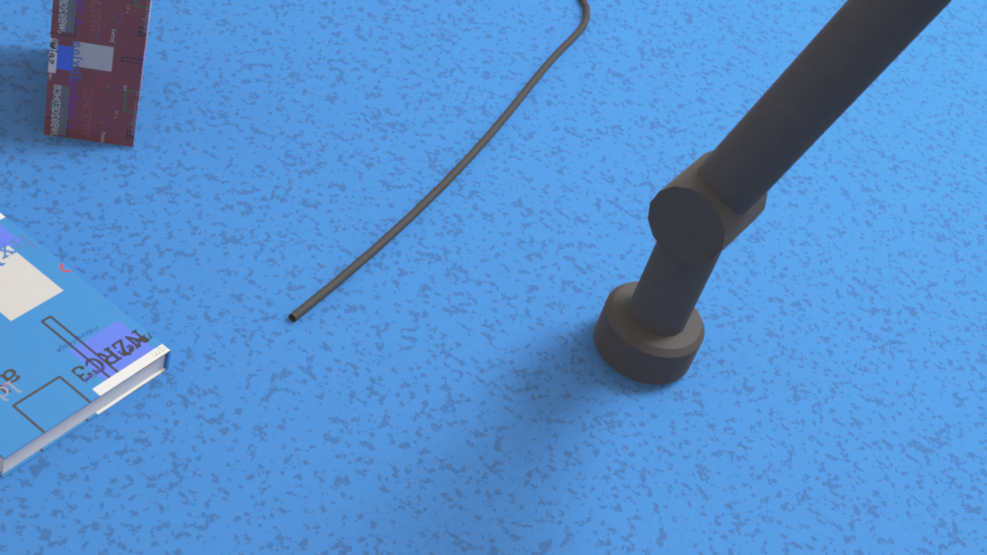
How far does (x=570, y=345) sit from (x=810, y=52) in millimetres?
278

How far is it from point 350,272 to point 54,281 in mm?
193

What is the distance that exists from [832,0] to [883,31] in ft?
2.192

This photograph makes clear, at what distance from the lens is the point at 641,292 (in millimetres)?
994

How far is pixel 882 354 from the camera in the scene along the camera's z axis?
110.2 centimetres

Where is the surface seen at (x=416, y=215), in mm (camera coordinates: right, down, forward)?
(-55, -44, 1074)

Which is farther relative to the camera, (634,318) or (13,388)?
(634,318)

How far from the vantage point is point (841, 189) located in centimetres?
123.5

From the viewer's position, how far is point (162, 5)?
1181 millimetres

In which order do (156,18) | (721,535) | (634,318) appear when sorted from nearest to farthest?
1. (721,535)
2. (634,318)
3. (156,18)

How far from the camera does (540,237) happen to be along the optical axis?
1099 millimetres

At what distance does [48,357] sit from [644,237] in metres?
0.449

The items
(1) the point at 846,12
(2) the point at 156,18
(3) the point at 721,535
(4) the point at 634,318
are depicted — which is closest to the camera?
(1) the point at 846,12

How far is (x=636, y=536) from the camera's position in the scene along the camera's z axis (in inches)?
36.38

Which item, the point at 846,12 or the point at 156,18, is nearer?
the point at 846,12

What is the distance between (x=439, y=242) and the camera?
1068mm

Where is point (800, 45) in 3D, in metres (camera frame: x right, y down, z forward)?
(0.277, -0.209, 1.378)

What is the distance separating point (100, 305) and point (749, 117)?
15.89 inches

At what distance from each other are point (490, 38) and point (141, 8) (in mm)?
362

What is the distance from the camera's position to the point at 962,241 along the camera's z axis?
4.023 ft

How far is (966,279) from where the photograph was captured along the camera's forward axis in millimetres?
1192

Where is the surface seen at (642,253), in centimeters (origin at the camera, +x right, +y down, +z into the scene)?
(10.9, -1.8, 111.5)
